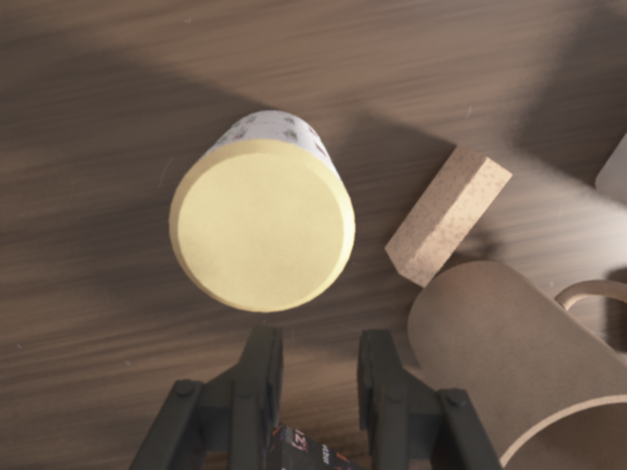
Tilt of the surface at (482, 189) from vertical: 90 degrees
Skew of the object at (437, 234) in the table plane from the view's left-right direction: 58 degrees
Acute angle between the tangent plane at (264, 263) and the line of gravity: 90 degrees
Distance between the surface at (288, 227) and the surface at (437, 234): 0.12 m
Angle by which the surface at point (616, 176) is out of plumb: 0 degrees
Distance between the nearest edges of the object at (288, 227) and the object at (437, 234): 0.06 m
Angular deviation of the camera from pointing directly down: 21 degrees
